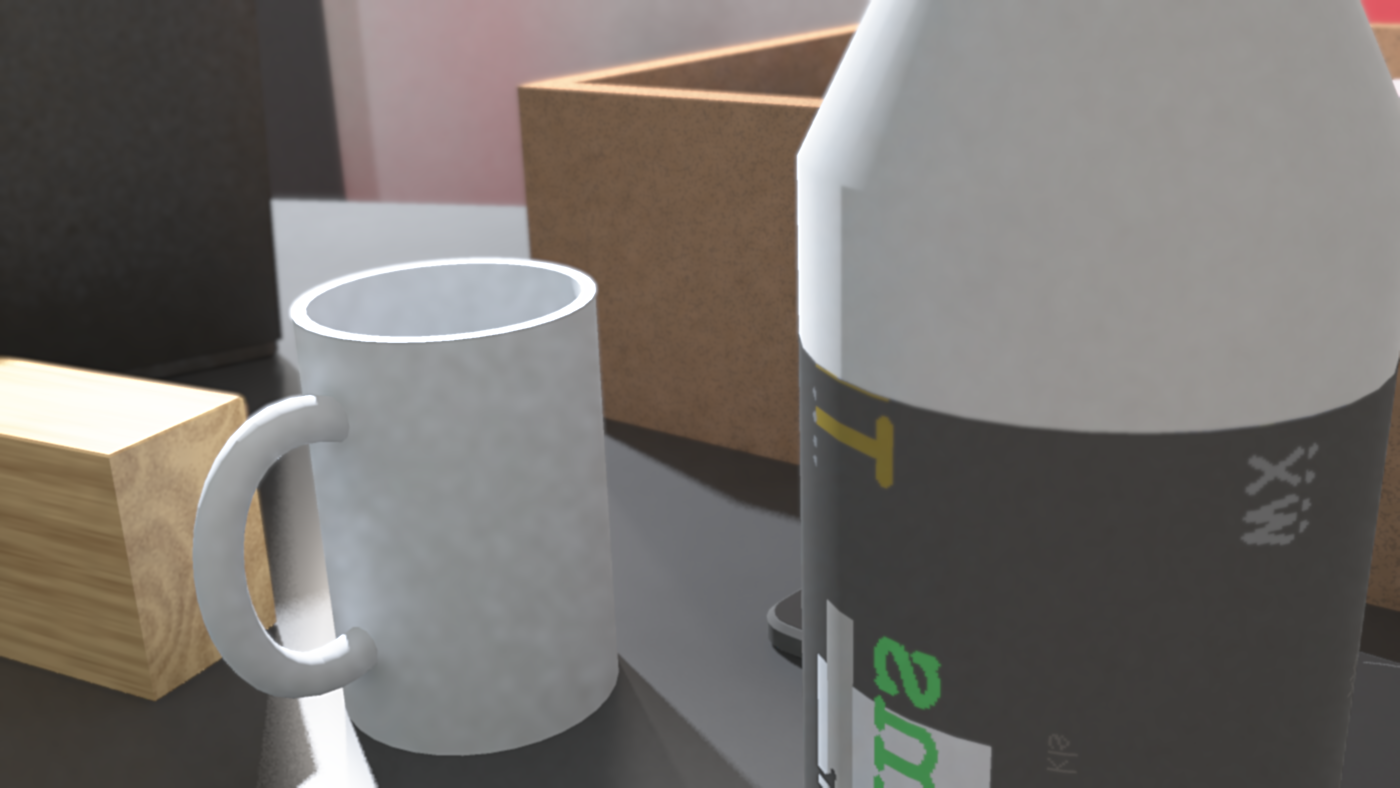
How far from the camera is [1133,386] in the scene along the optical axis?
13.8cm

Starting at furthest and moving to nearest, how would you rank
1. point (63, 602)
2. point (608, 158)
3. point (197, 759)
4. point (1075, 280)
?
point (608, 158)
point (63, 602)
point (197, 759)
point (1075, 280)

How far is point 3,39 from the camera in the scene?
497 mm

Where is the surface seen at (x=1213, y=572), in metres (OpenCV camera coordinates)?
(0.053, 0.018, 0.145)

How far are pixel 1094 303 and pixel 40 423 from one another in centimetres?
29.1

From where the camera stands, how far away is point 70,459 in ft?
1.091

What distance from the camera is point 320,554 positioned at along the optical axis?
0.424 m

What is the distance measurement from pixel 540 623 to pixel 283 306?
0.416 m

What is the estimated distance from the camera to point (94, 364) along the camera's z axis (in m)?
0.565

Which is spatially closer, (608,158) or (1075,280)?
(1075,280)

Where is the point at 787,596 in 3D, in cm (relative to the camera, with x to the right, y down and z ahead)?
(2.3, 5.3, 37.2)

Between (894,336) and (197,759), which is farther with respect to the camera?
(197,759)

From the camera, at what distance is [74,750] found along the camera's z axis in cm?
32.9

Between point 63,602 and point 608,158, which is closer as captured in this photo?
point 63,602

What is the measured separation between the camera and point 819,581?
0.566ft

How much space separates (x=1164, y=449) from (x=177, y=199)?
1.615 feet

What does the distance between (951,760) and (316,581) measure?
0.284 m

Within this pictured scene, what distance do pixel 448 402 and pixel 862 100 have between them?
162mm

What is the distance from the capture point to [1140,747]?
0.498ft

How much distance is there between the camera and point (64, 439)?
1.104ft

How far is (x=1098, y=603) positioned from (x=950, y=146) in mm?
49

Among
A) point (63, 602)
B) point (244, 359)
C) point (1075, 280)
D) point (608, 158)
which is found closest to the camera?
point (1075, 280)

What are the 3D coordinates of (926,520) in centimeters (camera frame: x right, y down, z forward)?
(2.4, 1.4, 15.2)
